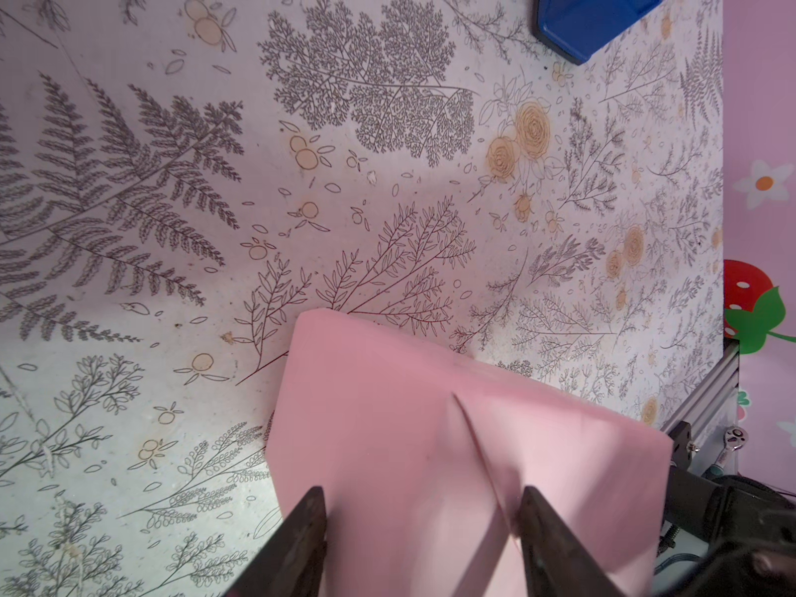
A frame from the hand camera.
[request] The gripper tips — how far from the paper at [426, 424] (cm)?
[reply] roughly 3 cm
[request] what sideways move puts the gripper in line with the blue tape dispenser at [587, 26] (cm)?
[reply] Around 12 cm to the right.
[request] Estimate how much forward motion is left before the fingertips draw level with the blue tape dispenser at [587, 26]. Answer in cm.
[reply] The blue tape dispenser at [587, 26]: 24 cm.
[request] Up-down offset from the TCP line to the blue tape dispenser at [587, 26], per the wrist camera (cm)?
[reply] Go 15 cm up.
